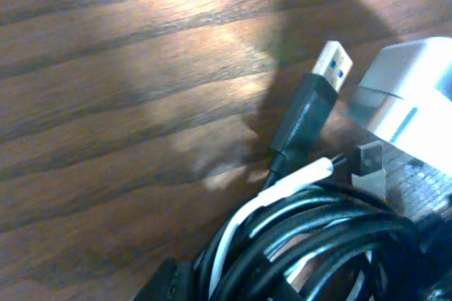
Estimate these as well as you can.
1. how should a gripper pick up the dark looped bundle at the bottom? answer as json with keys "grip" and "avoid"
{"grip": "close gently around several of the coiled loops together", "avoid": "pulling on a single strand or bending the connector ends"}
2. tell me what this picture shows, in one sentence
a coiled bundle of black and white cables with a usb plug sticking up, next to a white power adapter on a dark wood-grain surface.
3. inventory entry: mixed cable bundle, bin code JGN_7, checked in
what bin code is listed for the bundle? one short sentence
the bin code is JGN_7.
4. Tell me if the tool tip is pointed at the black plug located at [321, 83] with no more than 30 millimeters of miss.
No.
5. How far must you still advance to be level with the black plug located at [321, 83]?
30 millimeters.
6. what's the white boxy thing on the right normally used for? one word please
charging
